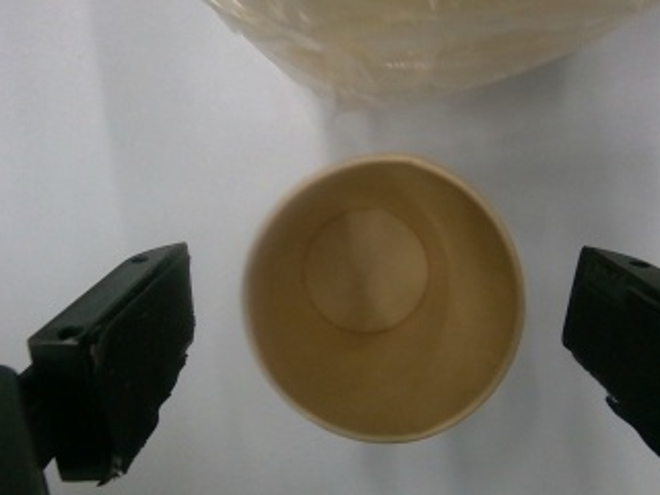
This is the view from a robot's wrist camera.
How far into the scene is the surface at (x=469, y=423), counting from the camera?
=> 19.9 centimeters
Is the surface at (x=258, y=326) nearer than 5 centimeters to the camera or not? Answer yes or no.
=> no
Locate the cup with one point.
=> (x=384, y=298)
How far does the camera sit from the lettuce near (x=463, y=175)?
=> I'd need a view that shows the lettuce, and this one doesn't.
